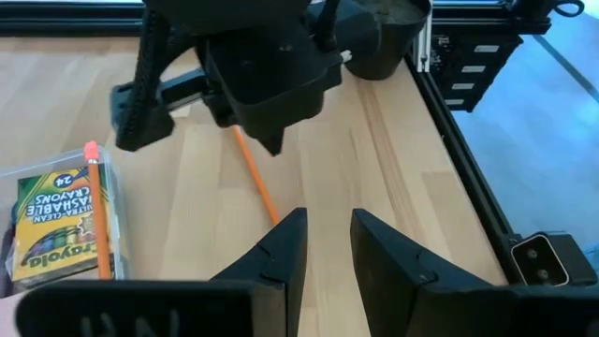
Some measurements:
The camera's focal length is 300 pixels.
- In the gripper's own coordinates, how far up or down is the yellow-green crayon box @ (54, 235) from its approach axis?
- down 0.081 meters
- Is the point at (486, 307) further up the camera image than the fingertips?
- no
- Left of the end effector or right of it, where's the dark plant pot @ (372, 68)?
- right
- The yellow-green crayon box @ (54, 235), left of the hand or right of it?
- left
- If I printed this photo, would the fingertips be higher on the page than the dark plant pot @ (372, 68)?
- no
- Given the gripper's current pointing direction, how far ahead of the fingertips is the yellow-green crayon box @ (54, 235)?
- 0.121 meters
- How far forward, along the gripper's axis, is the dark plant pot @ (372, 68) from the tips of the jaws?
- 0.364 meters
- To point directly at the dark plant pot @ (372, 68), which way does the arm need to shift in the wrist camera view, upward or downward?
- up
